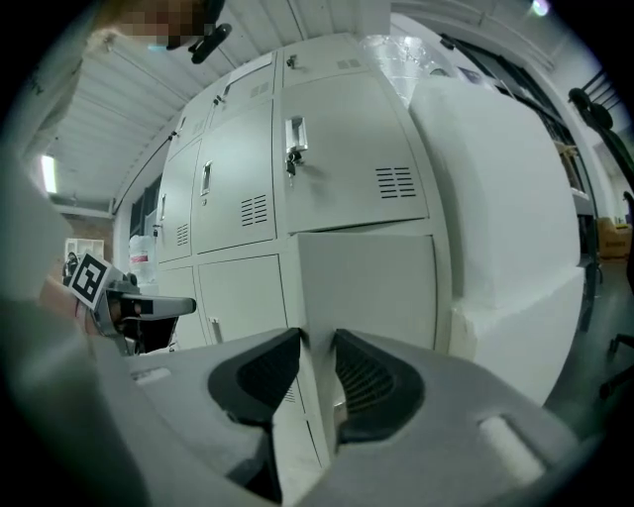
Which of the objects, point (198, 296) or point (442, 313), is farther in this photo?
point (198, 296)

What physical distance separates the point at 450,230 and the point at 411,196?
101 mm

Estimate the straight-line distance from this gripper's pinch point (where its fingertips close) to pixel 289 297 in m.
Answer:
0.19

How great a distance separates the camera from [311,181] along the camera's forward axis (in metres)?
0.27

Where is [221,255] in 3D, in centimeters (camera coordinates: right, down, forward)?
(-23.9, 0.8, 33.3)

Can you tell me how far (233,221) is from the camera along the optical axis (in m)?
0.33

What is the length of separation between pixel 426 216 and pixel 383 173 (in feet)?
0.36

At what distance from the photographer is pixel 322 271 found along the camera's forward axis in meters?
0.11

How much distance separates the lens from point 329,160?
0.26 meters

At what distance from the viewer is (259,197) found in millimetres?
310

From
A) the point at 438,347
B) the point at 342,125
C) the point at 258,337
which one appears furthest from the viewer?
the point at 342,125

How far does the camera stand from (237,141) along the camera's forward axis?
0.33m

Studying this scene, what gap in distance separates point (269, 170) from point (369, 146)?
219 mm

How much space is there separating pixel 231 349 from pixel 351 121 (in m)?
0.40

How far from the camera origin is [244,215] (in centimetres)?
31.8

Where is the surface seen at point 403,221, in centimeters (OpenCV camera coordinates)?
(15.3, -5.6, 24.2)

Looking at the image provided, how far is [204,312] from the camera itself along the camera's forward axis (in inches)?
13.83

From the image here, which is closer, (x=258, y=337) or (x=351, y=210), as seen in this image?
(x=258, y=337)

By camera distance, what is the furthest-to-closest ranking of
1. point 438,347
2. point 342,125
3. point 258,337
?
point 342,125 > point 438,347 > point 258,337

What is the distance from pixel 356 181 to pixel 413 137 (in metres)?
0.17

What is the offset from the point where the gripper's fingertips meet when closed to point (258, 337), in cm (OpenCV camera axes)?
(-3.3, 0.4, -1.7)

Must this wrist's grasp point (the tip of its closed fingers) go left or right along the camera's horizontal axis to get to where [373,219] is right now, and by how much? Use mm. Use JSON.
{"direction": "right", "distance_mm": 105}

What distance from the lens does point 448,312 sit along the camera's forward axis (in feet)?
0.71

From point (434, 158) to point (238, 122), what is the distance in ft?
1.76

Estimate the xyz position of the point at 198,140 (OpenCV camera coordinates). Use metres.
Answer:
(-0.438, -0.416, 0.382)

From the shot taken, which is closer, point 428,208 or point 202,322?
point 428,208

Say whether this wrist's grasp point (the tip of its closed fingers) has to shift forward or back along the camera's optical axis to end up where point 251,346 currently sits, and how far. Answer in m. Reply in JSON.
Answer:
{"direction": "back", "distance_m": 0.034}
